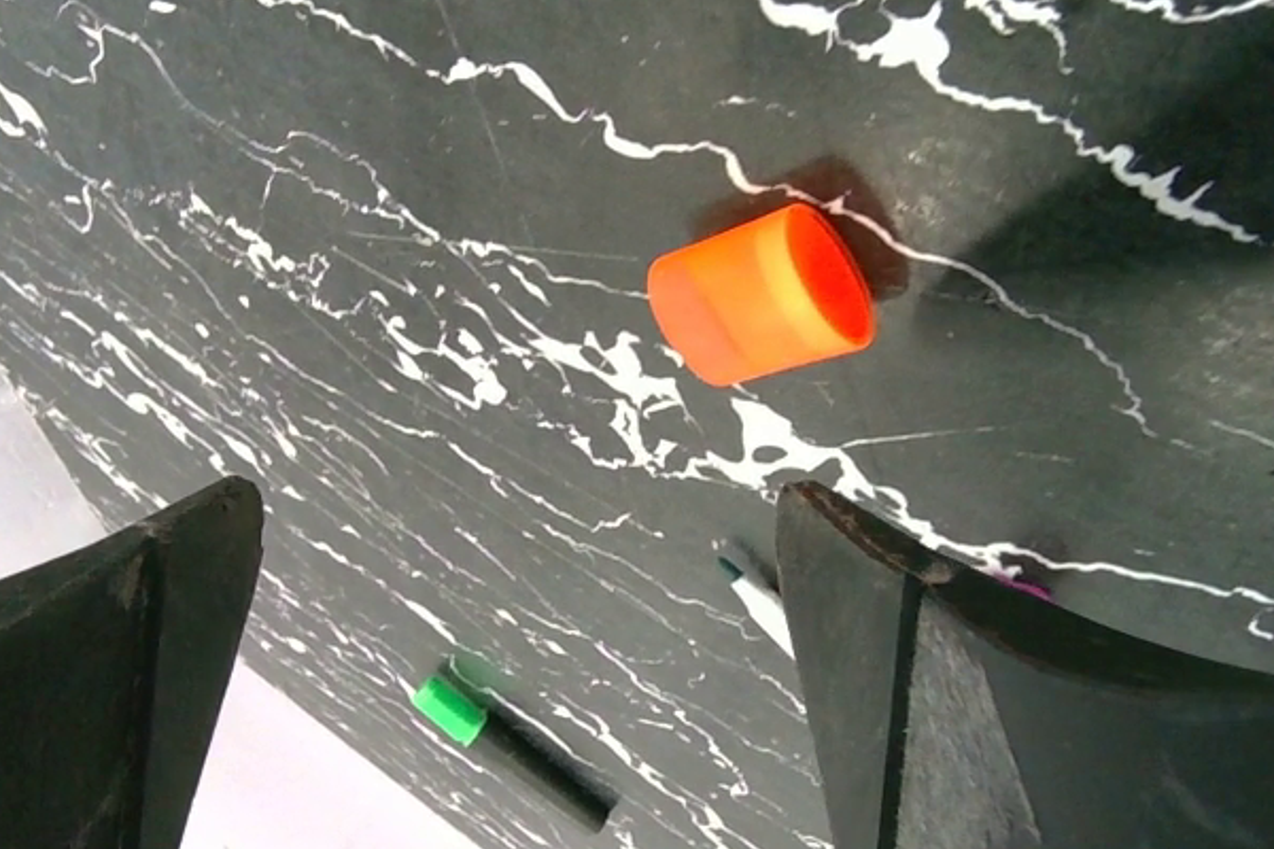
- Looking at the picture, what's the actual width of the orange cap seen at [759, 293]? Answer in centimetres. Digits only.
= 3.3
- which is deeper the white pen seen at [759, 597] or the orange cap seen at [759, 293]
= white pen
